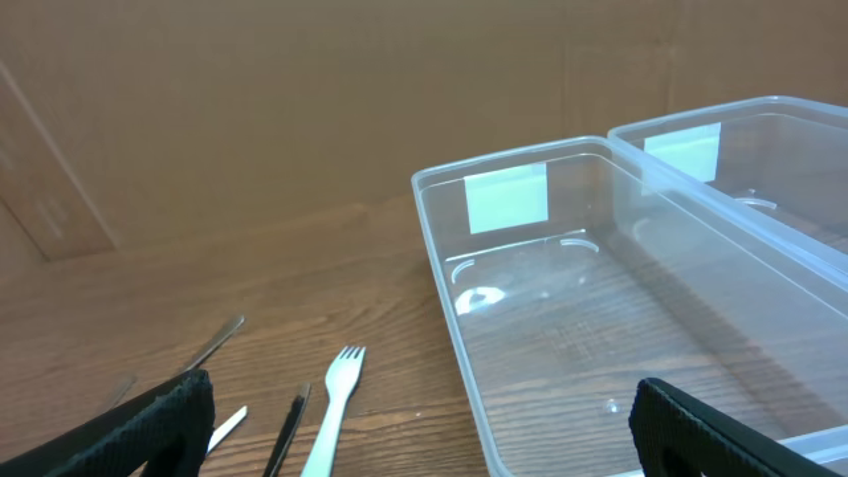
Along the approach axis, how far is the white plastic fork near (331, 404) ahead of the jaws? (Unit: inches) About 6.0 in, forward only.
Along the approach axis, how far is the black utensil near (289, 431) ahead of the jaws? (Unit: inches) About 5.3 in, forward only.
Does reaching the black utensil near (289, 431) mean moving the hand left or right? That's left.
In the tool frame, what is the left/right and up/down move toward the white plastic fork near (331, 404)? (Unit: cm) The gripper should go 6.6 cm to the left and 16.8 cm down.
